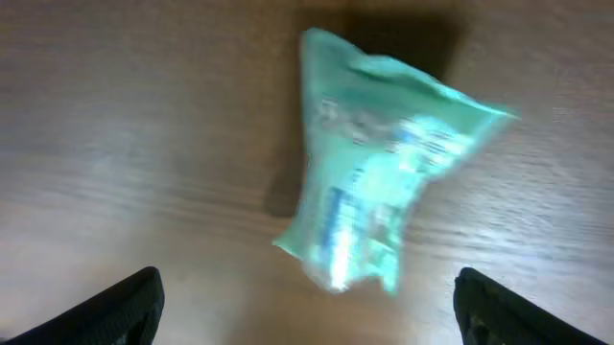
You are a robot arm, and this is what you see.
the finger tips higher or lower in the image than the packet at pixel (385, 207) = lower
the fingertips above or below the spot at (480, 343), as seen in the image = above
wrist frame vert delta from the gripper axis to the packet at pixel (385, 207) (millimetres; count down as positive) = -4
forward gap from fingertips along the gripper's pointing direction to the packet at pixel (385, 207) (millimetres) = 40
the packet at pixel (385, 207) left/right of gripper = right
